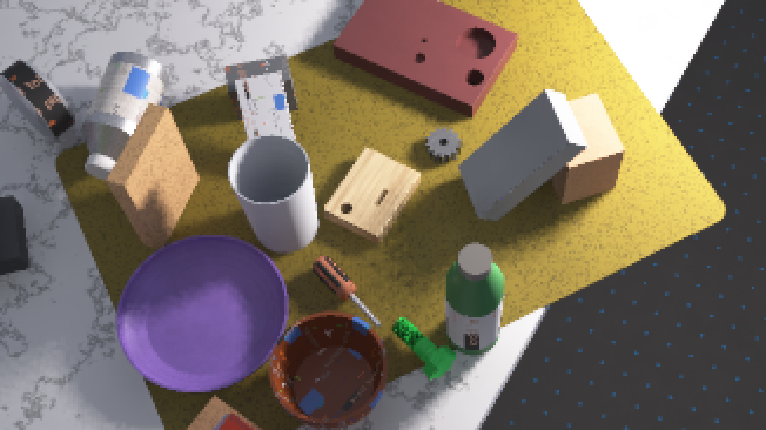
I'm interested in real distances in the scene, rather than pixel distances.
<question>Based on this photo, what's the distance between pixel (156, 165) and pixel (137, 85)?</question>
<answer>13.6 cm</answer>
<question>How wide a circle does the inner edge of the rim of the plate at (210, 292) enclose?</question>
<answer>16.4 cm</answer>
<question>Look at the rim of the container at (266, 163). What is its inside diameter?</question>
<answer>7.4 cm</answer>
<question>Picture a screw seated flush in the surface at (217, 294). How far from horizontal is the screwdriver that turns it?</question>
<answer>90°</answer>
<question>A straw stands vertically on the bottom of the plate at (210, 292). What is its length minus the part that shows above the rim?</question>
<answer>1.9 cm</answer>
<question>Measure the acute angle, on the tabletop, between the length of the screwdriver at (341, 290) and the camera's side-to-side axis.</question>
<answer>50°</answer>
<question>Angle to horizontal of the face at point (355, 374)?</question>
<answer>1°</answer>
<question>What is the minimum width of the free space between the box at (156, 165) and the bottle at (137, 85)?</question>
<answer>4.1 cm</answer>
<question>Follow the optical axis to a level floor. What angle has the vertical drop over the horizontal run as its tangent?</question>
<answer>62°</answer>
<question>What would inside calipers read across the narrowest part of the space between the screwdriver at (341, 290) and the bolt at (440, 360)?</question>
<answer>1.3 cm</answer>
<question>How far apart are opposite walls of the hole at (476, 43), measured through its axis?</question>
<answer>4.3 cm</answer>
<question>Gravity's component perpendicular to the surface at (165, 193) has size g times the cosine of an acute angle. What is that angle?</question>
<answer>90°</answer>
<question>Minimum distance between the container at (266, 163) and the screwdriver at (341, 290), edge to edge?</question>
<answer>2.6 cm</answer>
